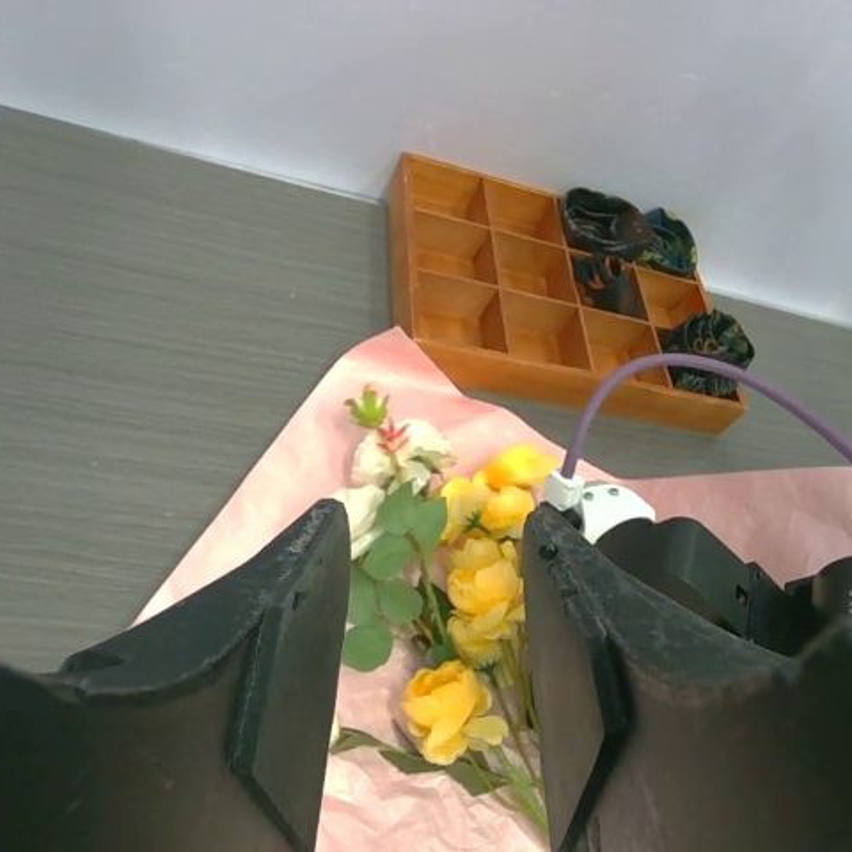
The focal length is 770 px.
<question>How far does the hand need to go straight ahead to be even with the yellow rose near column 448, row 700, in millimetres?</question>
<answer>92</answer>
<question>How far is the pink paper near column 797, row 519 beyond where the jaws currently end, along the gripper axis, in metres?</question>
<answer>0.181</answer>
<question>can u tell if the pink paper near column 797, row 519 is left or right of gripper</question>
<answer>right</answer>
